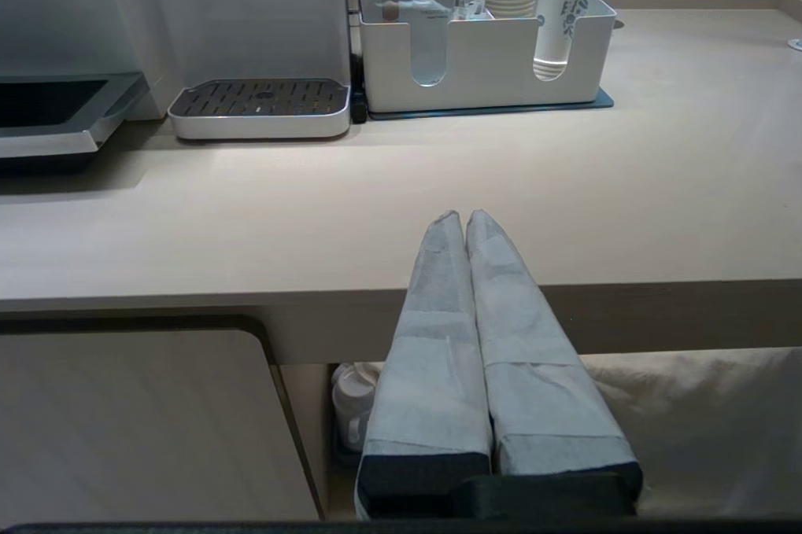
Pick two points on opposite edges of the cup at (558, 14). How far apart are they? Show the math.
True span ~ 4.5 cm
Edges: (536, 11), (577, 17)
Span in pixels = sqrt((577 - 536)**2 + (17 - 11)**2) = 41 px
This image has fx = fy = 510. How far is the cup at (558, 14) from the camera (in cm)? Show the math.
Distance from the camera = focal length * true span / span in pixels = 510 * 4.5 / 41 = 56.0 cm
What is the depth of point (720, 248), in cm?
42.6
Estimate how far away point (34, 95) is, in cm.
49.9
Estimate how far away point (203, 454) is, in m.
0.542
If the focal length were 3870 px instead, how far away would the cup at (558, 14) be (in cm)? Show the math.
Distance from the camera = focal length * true span / span in pixels = 3870 * 4.5 / 41 = 424.8 cm
